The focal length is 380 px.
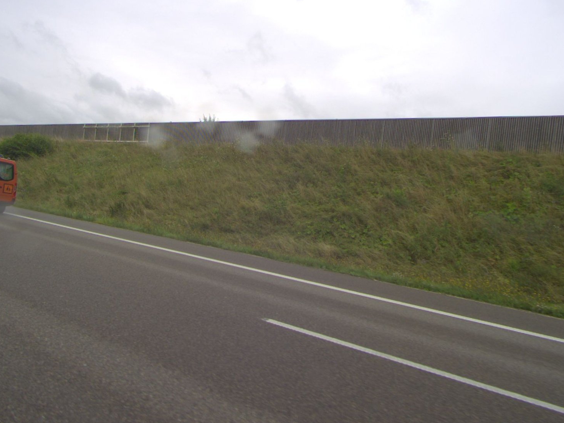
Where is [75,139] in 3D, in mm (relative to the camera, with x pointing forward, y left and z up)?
(41600, 23268, 7836)

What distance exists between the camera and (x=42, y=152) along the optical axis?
37.0m

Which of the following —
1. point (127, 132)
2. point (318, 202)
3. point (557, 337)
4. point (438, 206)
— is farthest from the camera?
point (127, 132)

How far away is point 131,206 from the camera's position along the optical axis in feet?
78.3

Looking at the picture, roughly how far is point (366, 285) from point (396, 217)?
824 centimetres

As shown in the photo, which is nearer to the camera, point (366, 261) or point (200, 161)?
point (366, 261)

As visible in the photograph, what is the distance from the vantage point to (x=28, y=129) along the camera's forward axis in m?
46.6

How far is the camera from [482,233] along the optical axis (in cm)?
1597

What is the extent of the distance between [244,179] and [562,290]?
17051 millimetres

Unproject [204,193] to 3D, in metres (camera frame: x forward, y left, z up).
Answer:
(23.86, 4.95, 1.13)

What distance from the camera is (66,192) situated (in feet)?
92.5

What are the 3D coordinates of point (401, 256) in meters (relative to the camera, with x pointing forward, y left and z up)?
(15.54, -4.78, -1.75)

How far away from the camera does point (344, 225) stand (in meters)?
18.0

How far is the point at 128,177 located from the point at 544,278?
25998 mm

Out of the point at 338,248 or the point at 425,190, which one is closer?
the point at 338,248

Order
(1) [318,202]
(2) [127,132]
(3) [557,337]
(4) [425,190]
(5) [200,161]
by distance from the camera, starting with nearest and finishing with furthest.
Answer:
(3) [557,337] → (4) [425,190] → (1) [318,202] → (5) [200,161] → (2) [127,132]

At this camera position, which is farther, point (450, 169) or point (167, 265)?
point (450, 169)

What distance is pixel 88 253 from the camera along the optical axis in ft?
30.1

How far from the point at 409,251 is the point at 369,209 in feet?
11.2

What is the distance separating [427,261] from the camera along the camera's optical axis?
48.8 ft

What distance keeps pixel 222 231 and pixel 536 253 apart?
45.1 feet

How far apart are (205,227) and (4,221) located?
9.22 m

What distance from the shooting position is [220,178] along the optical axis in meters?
25.2
